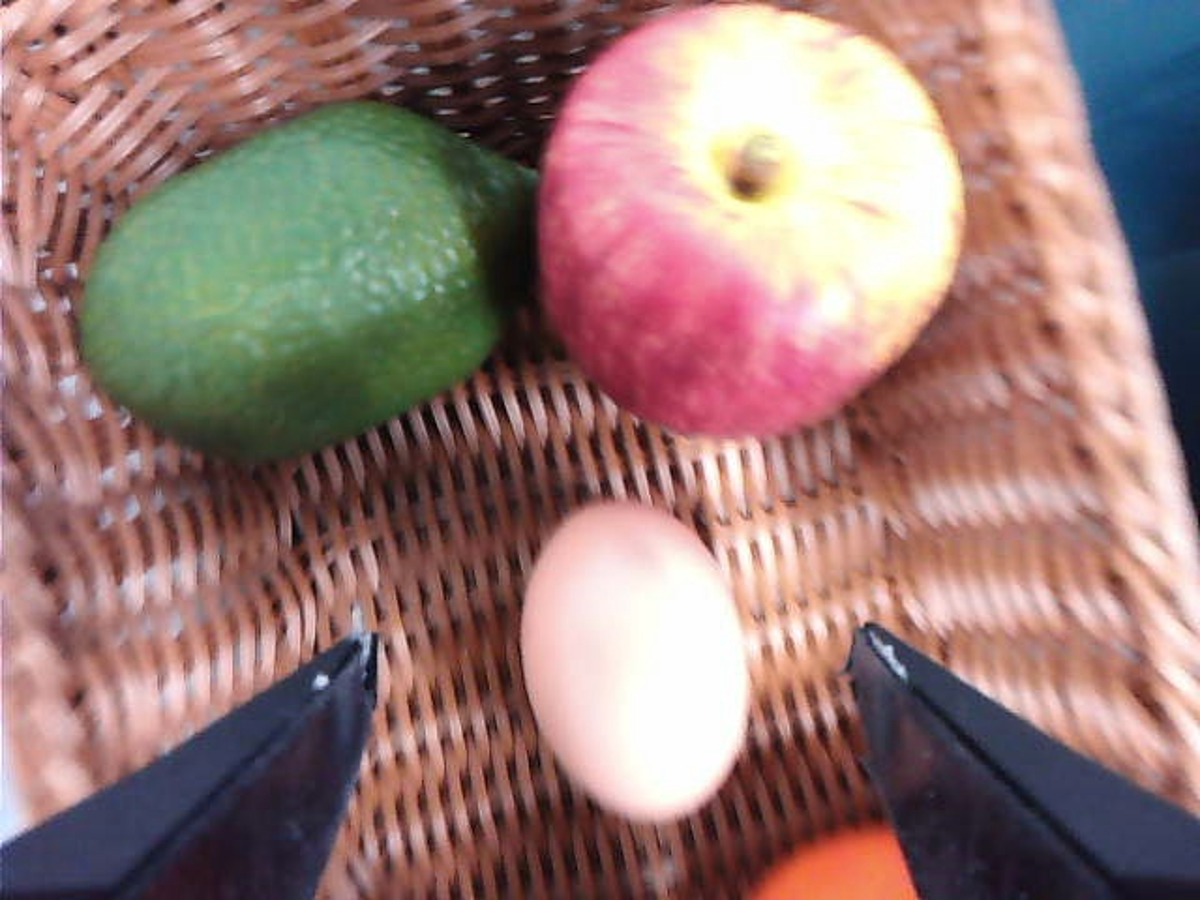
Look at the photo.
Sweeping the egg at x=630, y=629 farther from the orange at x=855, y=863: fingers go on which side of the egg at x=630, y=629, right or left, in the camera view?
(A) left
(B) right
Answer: (B) right
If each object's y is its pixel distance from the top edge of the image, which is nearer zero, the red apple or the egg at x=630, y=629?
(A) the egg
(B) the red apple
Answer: (B) the red apple
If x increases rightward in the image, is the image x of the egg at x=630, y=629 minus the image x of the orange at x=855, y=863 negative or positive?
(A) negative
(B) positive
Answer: (A) negative
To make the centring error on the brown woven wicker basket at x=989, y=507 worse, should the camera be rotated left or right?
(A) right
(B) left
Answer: (B) left
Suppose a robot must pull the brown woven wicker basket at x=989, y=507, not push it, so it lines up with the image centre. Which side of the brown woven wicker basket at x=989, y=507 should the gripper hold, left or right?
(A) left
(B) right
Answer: (A) left
